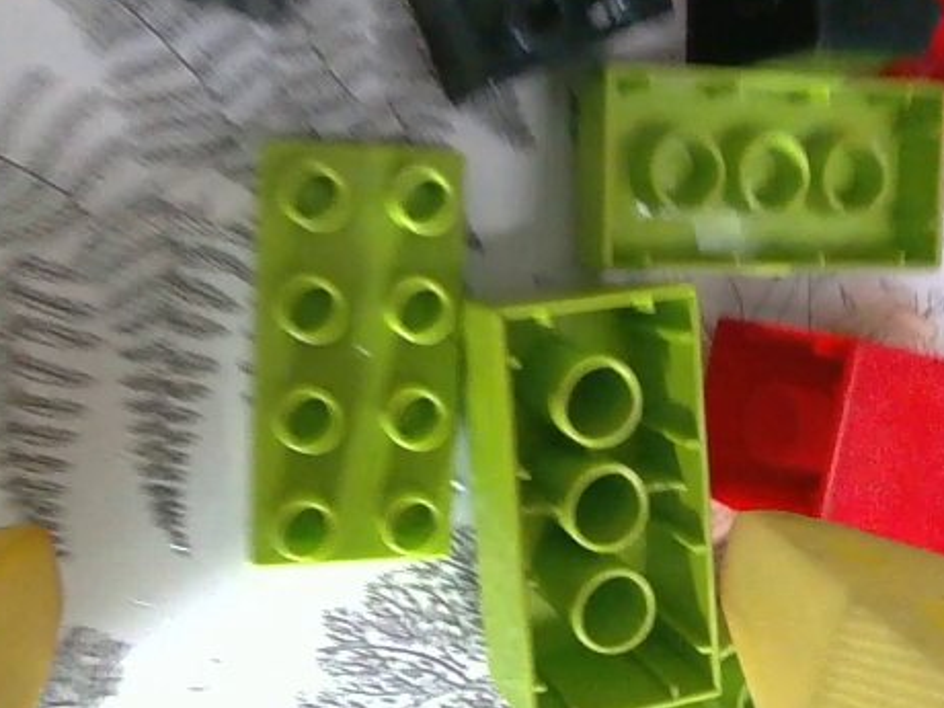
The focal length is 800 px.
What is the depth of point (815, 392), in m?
0.122
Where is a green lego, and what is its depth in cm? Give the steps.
Position in the image: (729, 169)
Edge pixels: (759, 271), (763, 68)
Span in pixels = √((763 - 759)² + (271 - 68)²) = 203 px
Real span ≈ 3.3 cm
Depth = focal length × real span / span in pixels = 800 × 3.3 / 203 = 13.0 cm
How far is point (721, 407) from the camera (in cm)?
13.8
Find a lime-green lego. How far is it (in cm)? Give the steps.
Position in the image: (360, 230)
Edge pixels: (353, 559), (364, 147)
Span in pixels = √((364 - 353)² + (559 - 147)²) = 412 px
Real span ≈ 6.1 cm
Depth = focal length × real span / span in pixels = 800 × 6.1 / 412 = 11.8 cm
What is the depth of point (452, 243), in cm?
12.0
